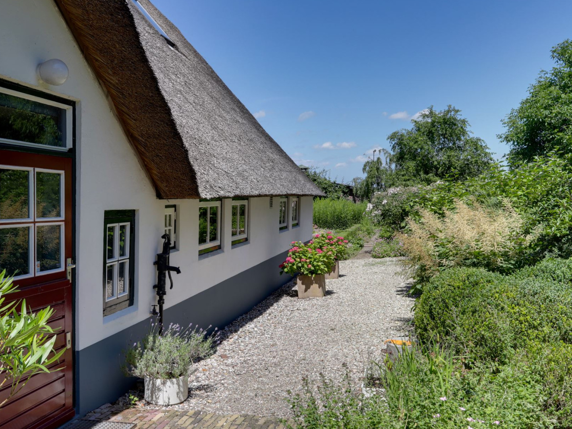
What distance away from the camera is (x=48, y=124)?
386 centimetres

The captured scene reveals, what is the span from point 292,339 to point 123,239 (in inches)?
140

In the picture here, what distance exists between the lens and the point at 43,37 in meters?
3.64

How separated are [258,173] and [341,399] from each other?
17.6 feet

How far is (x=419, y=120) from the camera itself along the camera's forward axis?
32.6 metres

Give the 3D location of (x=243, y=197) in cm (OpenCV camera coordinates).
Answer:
(-86, -34, 898)

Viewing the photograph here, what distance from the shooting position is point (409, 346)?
4.72 metres

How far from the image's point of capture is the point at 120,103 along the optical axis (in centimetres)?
451

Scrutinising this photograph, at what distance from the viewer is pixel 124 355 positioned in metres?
4.89

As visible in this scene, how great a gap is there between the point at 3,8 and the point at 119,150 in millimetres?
1713

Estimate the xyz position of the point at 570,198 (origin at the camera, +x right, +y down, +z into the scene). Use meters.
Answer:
(4.19, -0.24, 6.77)

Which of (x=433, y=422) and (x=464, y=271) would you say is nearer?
(x=433, y=422)

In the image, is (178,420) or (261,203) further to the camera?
(261,203)

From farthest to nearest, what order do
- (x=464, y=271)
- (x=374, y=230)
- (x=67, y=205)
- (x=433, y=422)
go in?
1. (x=374, y=230)
2. (x=464, y=271)
3. (x=67, y=205)
4. (x=433, y=422)

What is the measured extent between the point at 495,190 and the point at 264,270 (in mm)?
5223

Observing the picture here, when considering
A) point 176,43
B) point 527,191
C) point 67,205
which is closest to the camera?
point 67,205

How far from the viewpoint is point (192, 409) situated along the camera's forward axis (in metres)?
4.64

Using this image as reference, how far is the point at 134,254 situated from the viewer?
512 centimetres

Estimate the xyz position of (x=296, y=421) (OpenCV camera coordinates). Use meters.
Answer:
(0.08, 1.57, 3.39)

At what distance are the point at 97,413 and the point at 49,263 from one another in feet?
5.32

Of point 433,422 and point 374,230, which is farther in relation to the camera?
point 374,230

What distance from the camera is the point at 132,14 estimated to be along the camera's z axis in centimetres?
401

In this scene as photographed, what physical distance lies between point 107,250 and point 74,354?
3.66ft
